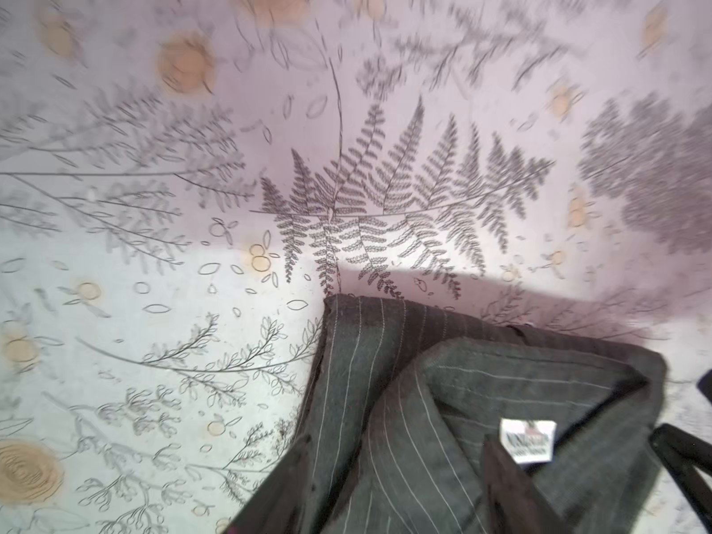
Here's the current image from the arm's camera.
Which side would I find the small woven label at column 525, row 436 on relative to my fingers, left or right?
right

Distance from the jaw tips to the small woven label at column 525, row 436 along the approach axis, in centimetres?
4.5

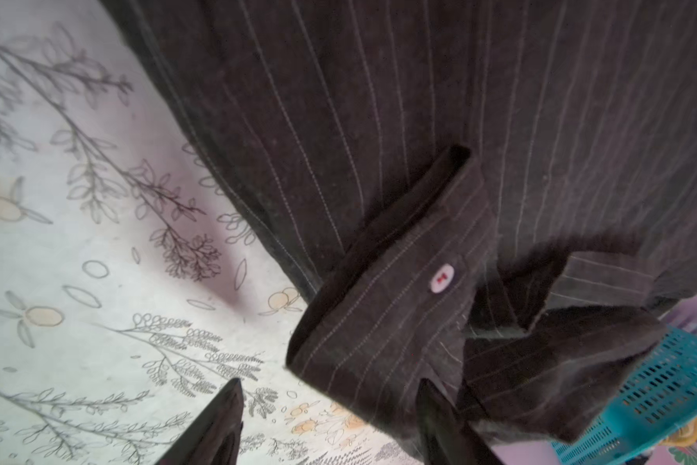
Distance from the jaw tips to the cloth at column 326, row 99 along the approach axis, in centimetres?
1.0

